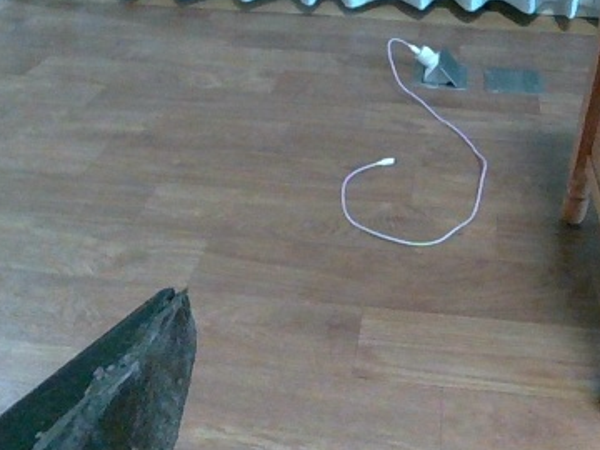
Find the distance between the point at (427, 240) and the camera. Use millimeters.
It's 969 mm away.

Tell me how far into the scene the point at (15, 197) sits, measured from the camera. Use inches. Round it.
Approximately 44 in.

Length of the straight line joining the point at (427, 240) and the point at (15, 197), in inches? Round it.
My estimate is 25 in.

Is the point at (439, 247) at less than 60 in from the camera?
Yes.

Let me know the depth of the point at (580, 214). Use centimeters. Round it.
Its depth is about 97 cm.

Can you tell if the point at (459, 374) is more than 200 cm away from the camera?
No.

